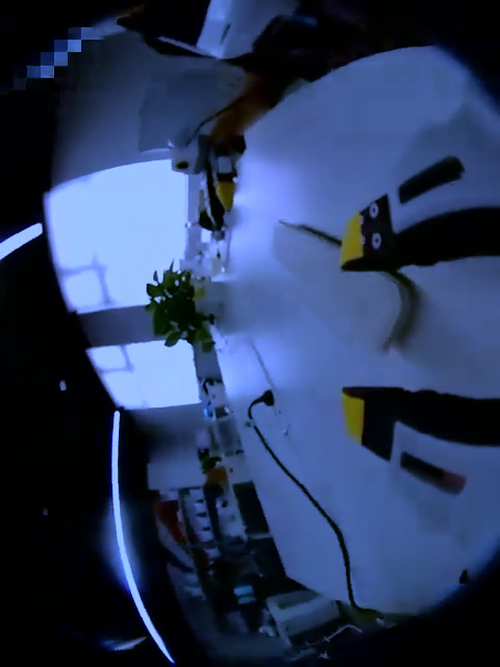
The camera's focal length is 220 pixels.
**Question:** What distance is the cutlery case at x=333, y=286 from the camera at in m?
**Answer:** ~0.21 m.

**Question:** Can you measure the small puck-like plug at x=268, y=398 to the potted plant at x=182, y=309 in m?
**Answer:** ~0.68 m.

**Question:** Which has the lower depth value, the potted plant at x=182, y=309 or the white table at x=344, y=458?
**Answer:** The white table.

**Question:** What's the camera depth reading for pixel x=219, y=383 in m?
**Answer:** ~3.51 m.

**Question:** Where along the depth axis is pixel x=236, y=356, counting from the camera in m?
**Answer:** ~0.82 m.

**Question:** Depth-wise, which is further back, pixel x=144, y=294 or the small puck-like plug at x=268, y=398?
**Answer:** Pixel x=144, y=294.

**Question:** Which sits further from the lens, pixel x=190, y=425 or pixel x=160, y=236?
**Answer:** Pixel x=190, y=425.

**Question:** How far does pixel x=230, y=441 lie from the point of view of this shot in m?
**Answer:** ~2.64 m.

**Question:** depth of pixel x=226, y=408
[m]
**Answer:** ~3.12 m.

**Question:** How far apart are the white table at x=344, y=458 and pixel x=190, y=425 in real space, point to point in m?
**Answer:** ~5.08 m.

